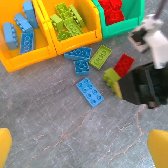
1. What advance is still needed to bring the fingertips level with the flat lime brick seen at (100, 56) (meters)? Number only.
0.279
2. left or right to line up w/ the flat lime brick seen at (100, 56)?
right
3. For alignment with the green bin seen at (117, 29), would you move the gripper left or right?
right
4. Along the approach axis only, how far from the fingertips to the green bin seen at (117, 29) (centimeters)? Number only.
30.3
